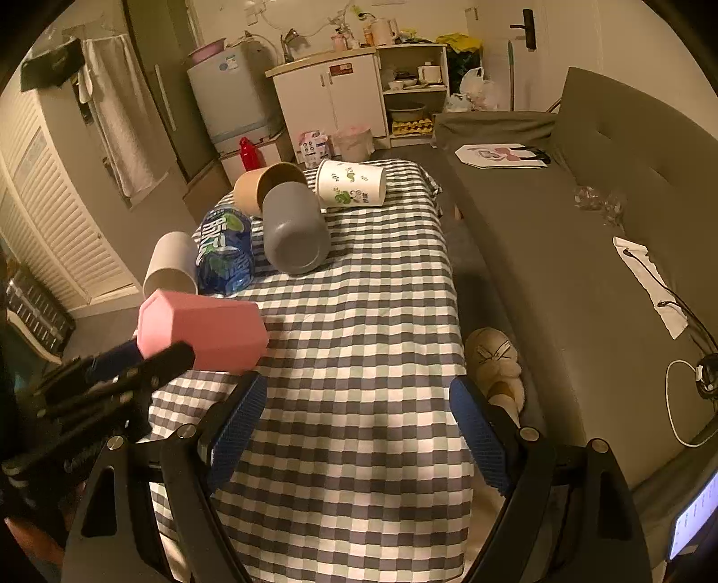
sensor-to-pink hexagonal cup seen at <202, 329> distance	16 cm
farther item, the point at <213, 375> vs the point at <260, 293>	the point at <260, 293>
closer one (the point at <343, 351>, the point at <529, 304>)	the point at <343, 351>
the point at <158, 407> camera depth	21 cm
